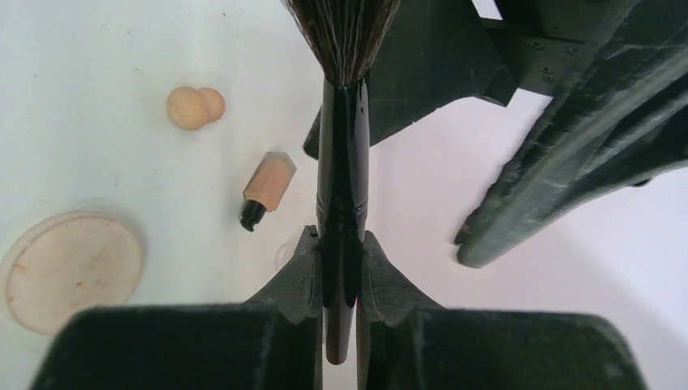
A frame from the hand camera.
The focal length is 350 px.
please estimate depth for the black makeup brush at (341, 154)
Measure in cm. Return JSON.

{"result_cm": 8.4}

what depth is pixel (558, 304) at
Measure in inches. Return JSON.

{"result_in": 24.8}

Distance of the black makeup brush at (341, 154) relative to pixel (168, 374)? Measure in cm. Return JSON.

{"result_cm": 6.1}

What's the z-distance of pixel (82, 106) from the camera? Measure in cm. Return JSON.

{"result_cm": 25.4}

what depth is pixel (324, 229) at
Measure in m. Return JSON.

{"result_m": 0.101}

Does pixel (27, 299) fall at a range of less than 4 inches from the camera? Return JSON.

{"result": false}

